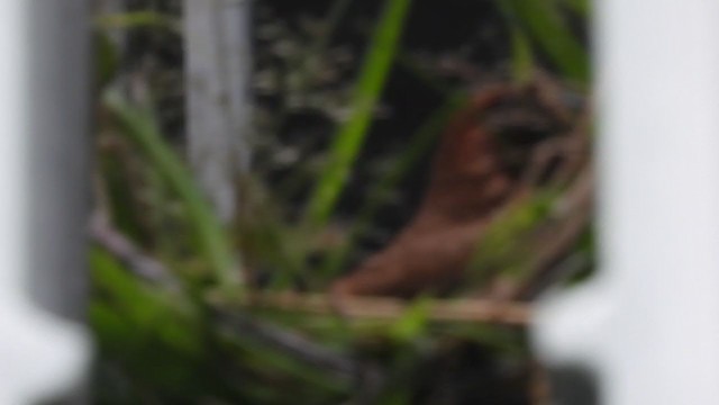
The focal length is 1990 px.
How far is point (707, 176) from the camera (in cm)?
52.0
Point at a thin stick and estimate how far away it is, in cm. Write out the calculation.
Location: (396, 308)
Opposite edges: (247, 302), (528, 315)
Apparent size = √((528 − 247)² + (315 − 302)²) = 281 px
Real size ≈ 8.0 cm
Distance from the camera = focal length × real size ÷ apparent size = 1990 × 8.0 ÷ 281 = 56.7 cm
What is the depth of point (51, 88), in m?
0.530
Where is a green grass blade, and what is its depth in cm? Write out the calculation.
Location: (179, 185)
Opposite edges: (114, 92), (237, 284)
Apparent size = √((237 − 114)² + (284 − 92)²) = 228 px
Real size ≈ 6.5 cm
Distance from the camera = focal length × real size ÷ apparent size = 1990 × 6.5 ÷ 228 = 56.7 cm
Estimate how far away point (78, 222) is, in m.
0.553
